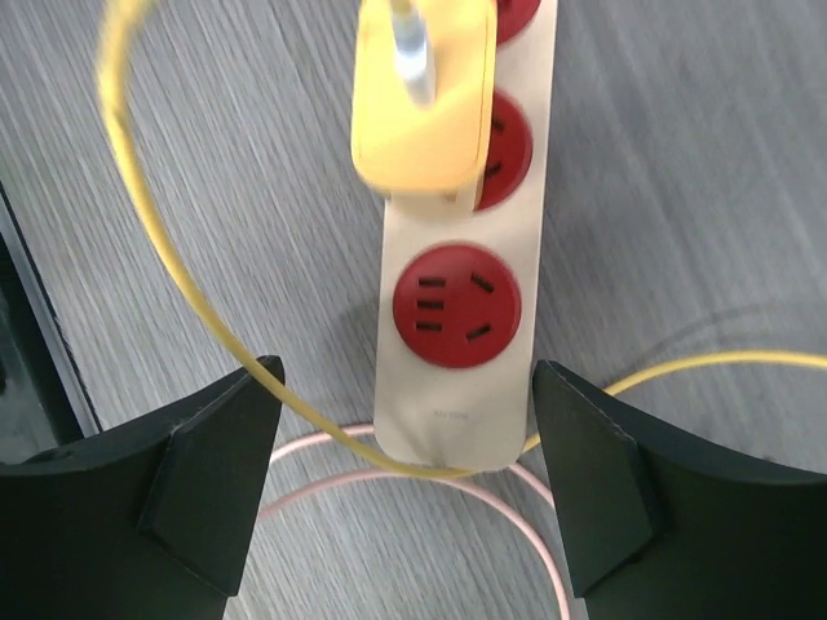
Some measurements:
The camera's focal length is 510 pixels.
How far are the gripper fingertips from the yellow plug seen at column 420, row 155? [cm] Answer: 7
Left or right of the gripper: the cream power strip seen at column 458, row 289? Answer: right
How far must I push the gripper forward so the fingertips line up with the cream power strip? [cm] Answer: 1
